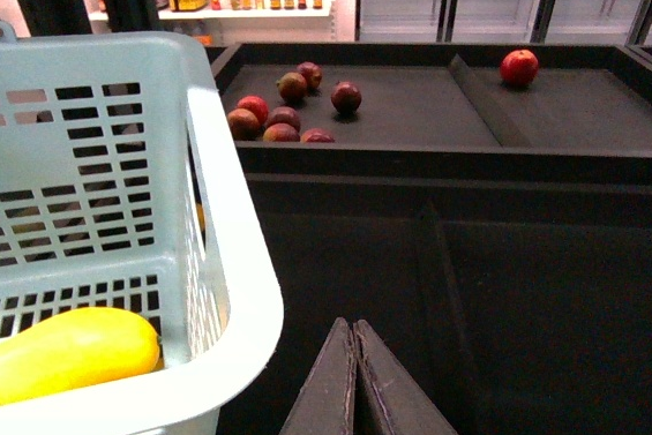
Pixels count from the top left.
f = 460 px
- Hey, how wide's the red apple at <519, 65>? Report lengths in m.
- ~0.099 m.
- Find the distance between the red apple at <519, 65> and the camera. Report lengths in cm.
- ~125.5 cm.
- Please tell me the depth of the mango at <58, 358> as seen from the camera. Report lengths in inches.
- ~11.0 in.
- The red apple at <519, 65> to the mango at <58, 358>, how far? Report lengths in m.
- ~1.329 m.
